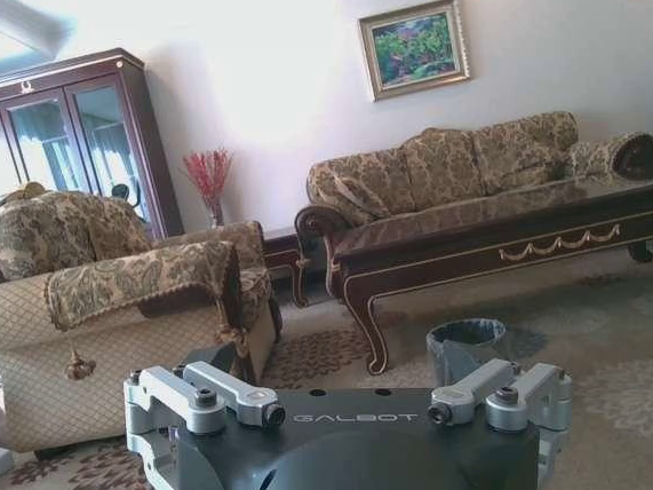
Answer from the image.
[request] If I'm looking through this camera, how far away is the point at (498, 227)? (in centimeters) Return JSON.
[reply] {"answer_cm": 168.2}
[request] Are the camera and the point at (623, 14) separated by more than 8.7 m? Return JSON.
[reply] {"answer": false}
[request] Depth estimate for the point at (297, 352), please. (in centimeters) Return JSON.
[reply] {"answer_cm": 222.4}
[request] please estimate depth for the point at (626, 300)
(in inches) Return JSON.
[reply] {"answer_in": 77.1}
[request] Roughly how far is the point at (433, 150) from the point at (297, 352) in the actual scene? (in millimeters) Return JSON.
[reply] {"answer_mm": 1982}
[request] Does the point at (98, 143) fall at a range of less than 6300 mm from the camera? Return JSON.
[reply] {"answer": true}
